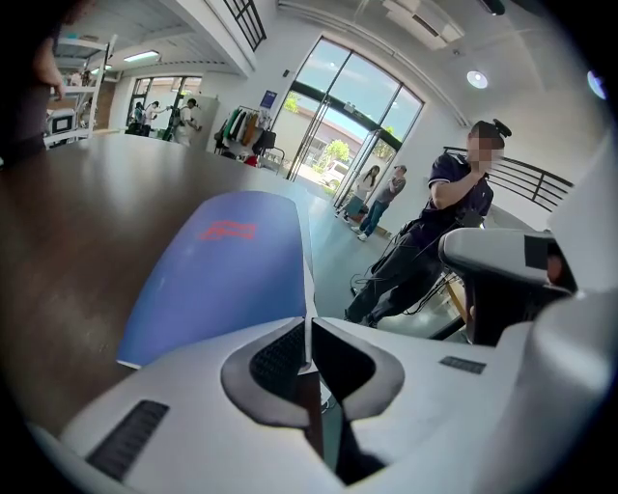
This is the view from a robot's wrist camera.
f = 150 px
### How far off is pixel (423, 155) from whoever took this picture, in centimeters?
330.5

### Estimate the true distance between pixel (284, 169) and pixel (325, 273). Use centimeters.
344.1

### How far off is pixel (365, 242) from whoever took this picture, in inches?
125.0

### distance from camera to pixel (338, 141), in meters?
3.548

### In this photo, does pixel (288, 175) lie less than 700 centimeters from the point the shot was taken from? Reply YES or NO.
YES

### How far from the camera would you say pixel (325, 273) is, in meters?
1.742

